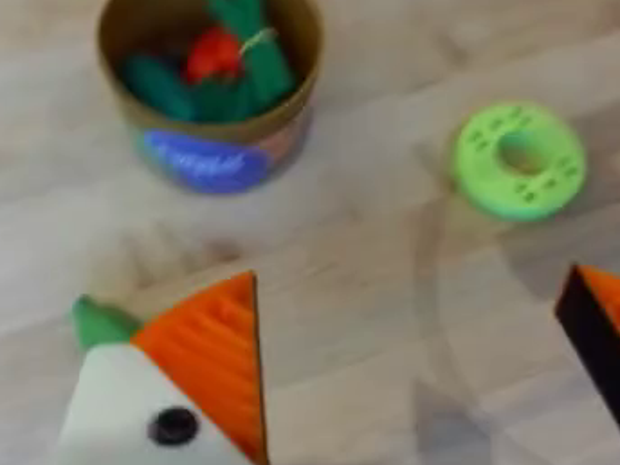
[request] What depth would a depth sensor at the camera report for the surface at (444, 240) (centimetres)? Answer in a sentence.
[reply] I'd estimate 46.1 centimeters.
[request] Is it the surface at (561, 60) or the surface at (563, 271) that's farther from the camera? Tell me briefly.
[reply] Looks like the surface at (561, 60).
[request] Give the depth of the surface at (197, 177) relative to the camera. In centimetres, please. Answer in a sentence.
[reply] The camera is 42.9 centimeters from the surface at (197, 177).
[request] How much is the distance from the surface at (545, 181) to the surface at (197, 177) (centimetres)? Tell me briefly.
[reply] Roughly 23.7 centimeters in a straight line.
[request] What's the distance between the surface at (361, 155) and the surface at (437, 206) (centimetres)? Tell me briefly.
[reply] approx 6.5 centimeters
